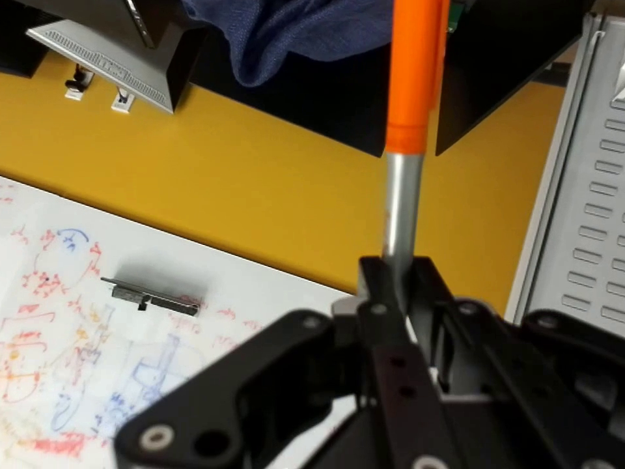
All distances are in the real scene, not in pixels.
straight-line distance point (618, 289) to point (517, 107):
0.67 m
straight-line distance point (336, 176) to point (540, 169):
0.60 m
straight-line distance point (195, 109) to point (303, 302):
0.82 m
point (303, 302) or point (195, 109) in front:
point (303, 302)
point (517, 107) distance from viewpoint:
1.45 m
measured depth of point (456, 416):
0.09 m
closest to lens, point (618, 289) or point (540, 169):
point (618, 289)
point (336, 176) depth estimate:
1.55 m
